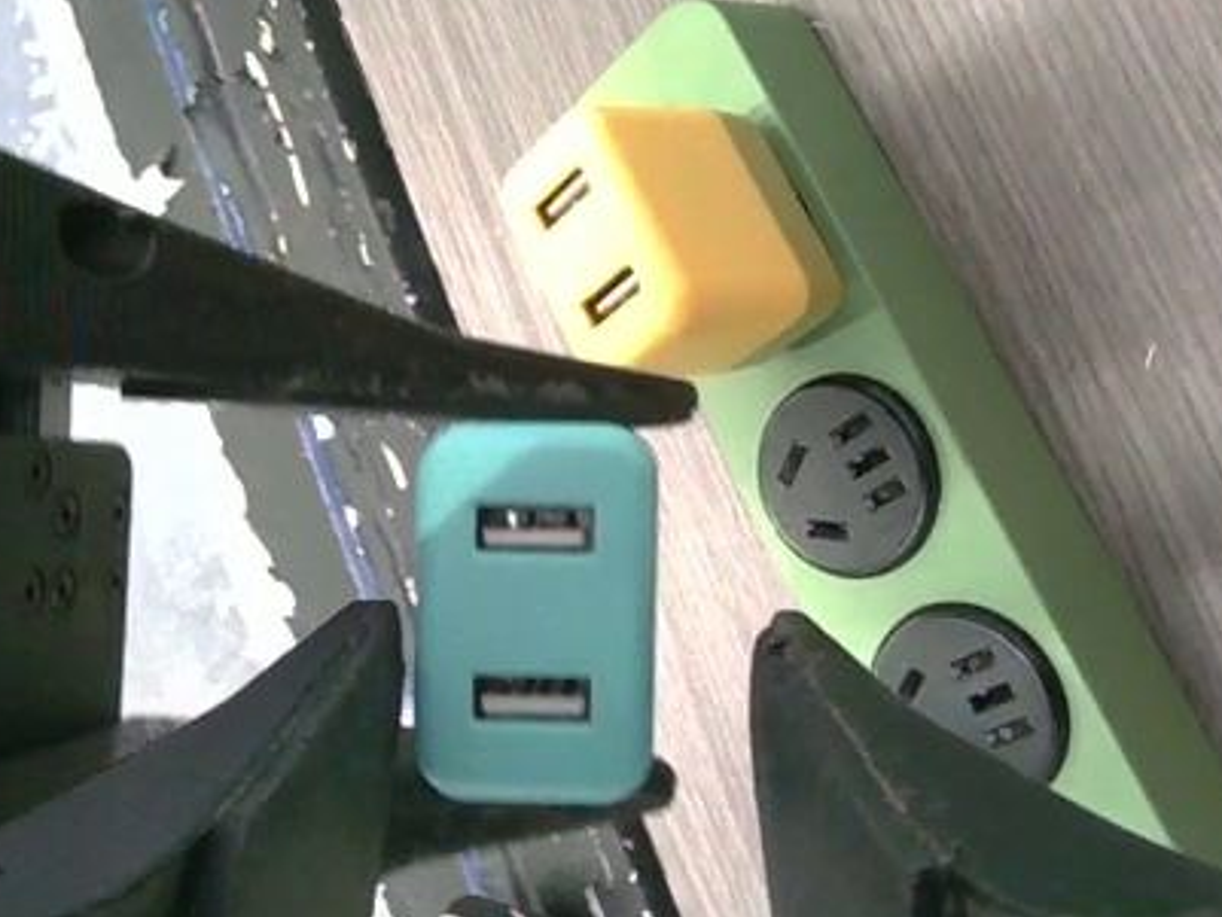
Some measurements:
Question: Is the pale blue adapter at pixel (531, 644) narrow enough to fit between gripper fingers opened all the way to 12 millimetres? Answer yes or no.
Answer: No.

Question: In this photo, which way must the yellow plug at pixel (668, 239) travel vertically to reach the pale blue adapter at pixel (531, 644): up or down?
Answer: down

